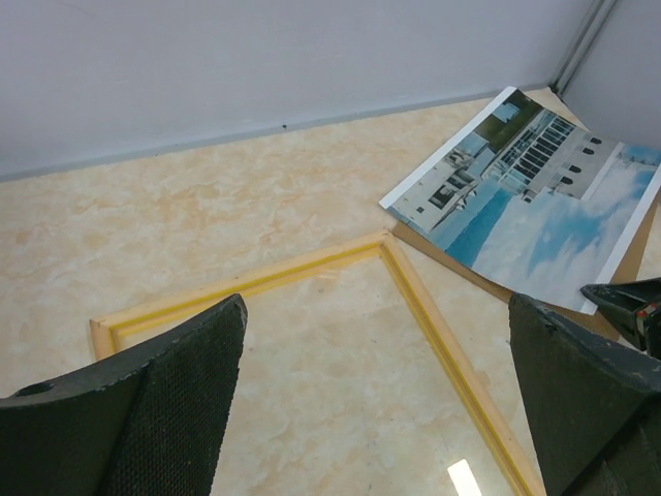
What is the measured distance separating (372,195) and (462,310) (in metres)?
0.197

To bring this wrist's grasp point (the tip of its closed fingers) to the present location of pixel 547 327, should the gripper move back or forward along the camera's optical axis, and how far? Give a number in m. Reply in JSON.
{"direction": "back", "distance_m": 0.040}

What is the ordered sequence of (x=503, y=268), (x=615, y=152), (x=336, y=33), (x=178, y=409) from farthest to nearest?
(x=615, y=152), (x=336, y=33), (x=503, y=268), (x=178, y=409)

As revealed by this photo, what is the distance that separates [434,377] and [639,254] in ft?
1.202

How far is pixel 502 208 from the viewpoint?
1.992 feet

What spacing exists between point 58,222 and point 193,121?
209mm

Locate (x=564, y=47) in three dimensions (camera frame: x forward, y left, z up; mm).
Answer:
(771, -429, 369)

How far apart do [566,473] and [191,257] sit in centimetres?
48.4

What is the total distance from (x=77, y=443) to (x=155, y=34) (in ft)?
1.812

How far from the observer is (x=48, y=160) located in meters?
0.598

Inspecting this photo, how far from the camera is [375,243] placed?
550 millimetres

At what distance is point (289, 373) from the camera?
0.460 m

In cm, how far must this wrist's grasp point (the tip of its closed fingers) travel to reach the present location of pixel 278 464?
32.5

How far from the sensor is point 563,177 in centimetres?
65.5

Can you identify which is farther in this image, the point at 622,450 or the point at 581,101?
the point at 581,101

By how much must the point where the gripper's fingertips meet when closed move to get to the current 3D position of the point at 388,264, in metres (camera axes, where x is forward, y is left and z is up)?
(0.393, -0.056, 0.000)

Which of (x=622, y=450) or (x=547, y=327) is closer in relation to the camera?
(x=622, y=450)

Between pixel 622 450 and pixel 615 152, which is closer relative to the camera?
pixel 622 450

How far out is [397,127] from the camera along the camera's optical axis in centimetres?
69.0

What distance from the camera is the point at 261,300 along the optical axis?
50.6 cm

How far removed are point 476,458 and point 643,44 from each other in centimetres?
69.5

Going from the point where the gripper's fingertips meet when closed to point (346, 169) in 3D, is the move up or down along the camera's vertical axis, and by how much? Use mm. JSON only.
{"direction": "up", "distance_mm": 129}

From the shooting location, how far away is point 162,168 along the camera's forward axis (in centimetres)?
60.4

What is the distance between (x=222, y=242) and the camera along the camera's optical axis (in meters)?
0.546

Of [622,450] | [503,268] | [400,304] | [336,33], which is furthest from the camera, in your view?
[336,33]

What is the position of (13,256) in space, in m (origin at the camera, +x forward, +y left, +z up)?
(0.516, 0.339, -0.009)

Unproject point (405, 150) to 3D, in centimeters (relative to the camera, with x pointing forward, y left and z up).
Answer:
(66.3, -11.4, 14.7)
